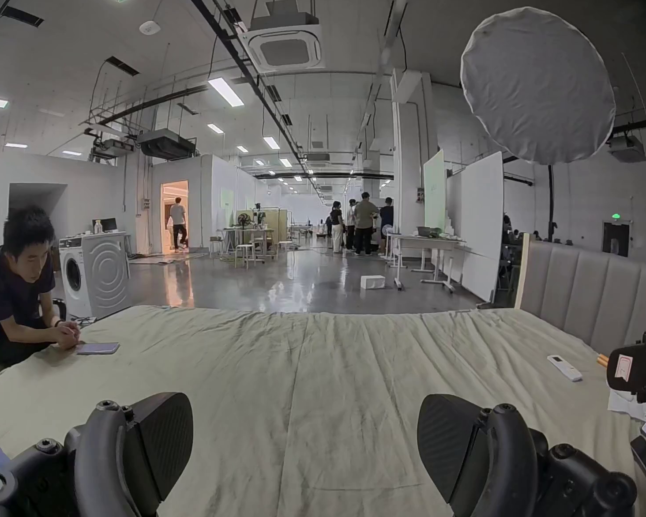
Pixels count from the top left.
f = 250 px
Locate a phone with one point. (96, 348)
